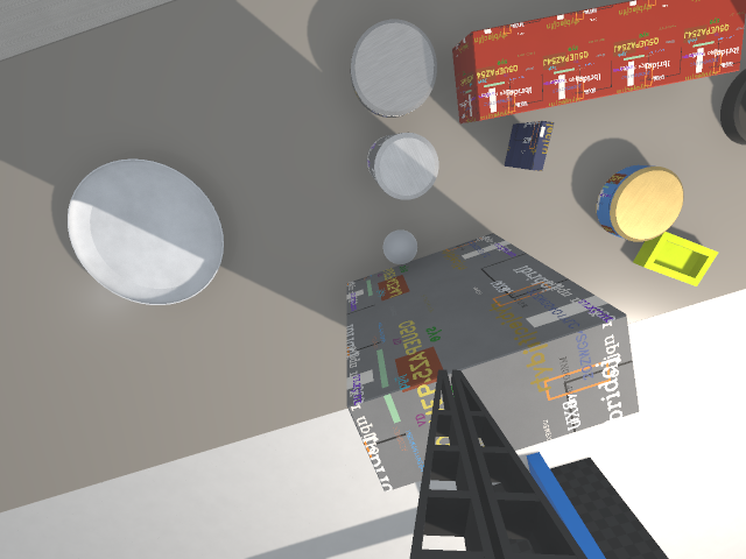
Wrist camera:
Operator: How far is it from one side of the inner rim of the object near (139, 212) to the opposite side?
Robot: 163 mm.
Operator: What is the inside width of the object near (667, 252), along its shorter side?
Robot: 30 mm.
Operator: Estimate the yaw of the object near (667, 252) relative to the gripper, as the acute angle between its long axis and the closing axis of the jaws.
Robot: 19 deg.
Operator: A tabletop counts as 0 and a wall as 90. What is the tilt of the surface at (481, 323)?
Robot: 90 deg.
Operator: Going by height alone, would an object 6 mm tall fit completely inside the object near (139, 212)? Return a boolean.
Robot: True
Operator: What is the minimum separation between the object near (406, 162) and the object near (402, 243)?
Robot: 50 mm.
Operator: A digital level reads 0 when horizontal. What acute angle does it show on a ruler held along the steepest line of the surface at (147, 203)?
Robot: 0 deg.
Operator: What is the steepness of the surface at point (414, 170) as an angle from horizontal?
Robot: 0 deg.
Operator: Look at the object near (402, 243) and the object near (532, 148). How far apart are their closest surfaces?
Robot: 130 mm.
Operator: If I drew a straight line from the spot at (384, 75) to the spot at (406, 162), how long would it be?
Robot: 126 mm.
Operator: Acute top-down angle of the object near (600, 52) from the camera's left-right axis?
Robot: 10 deg.
